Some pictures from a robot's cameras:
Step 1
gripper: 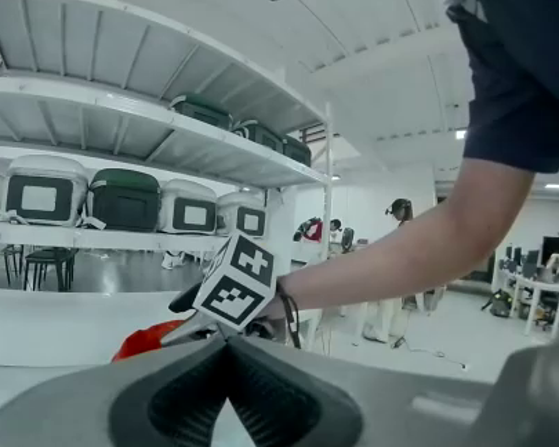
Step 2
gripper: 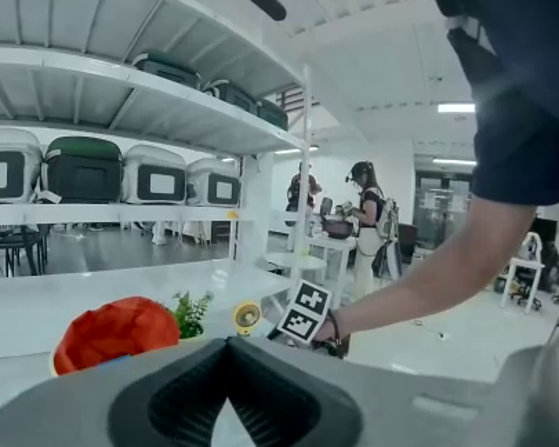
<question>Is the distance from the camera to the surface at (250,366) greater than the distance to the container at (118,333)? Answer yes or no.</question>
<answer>No</answer>
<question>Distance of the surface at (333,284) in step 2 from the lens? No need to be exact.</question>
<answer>Somewhere near 3.1 meters.</answer>
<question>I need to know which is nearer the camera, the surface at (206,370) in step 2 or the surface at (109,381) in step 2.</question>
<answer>The surface at (109,381) in step 2, I think.</answer>
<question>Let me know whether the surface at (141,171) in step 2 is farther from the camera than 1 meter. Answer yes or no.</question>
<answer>No</answer>
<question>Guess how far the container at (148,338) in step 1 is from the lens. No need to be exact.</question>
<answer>About 0.3 meters.</answer>
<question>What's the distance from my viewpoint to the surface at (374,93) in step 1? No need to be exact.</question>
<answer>The depth is 2.5 meters.</answer>
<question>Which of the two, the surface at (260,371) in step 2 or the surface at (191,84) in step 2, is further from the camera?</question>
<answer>The surface at (191,84) in step 2 is farther.</answer>
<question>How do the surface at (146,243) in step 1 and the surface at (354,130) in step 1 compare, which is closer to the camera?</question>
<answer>the surface at (146,243) in step 1</answer>
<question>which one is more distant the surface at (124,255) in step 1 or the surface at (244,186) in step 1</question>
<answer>The surface at (124,255) in step 1, I'd say.</answer>
